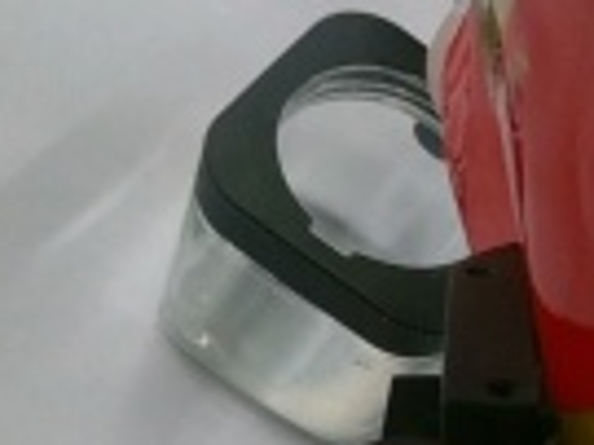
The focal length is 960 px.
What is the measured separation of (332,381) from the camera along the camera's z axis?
0.247 meters

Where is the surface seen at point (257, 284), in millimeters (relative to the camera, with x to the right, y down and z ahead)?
(-8, 15, 228)

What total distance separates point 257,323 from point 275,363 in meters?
0.014

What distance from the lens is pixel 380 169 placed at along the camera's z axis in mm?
327

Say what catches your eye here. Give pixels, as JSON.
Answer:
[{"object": "clear container", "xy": [310, 253]}]

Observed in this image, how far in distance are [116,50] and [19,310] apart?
0.095 m

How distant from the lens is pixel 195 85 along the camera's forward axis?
325mm

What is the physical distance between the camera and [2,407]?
0.258 meters

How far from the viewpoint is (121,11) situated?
0.333 m

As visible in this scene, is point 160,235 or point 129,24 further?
point 129,24

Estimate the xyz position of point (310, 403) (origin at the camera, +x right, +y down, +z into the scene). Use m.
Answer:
(0.004, 0.048, 0.257)

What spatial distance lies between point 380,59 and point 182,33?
0.112m

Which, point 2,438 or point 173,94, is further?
point 173,94

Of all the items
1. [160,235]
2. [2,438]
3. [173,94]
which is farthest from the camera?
[173,94]

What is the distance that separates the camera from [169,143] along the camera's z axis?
12.27 inches

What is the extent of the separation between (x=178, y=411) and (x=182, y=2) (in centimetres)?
14.5

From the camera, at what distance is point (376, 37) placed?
0.797ft

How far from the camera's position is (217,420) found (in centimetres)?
27.0
